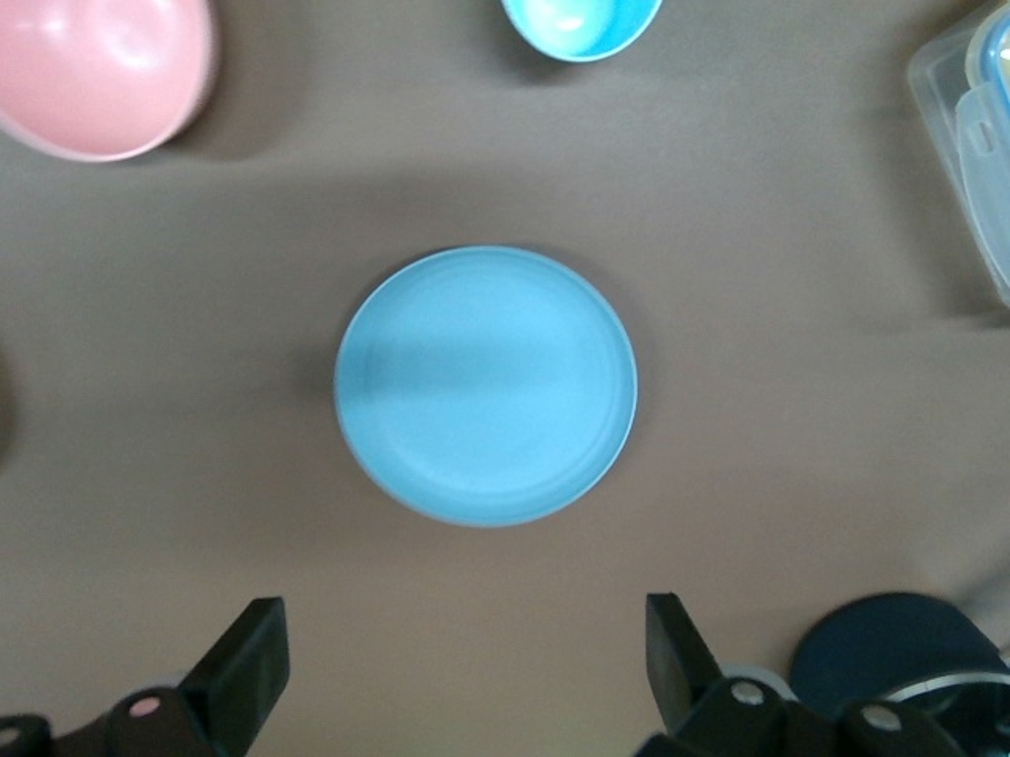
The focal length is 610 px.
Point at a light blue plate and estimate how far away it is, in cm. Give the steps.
Position in the image: (485, 390)
Edges: (383, 283), (587, 487)
Span in the image = sqrt((587 - 383)^2 + (487 - 283)^2) = 288 px
Actual span ≈ 20.1 cm
Depth = focal length * actual span / span in the image = 610 * 20.1 / 288 = 42.6 cm
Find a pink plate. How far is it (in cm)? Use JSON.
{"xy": [103, 78], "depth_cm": 35.3}
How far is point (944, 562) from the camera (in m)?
0.474
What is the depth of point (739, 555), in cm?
47.3
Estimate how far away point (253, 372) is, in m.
0.423
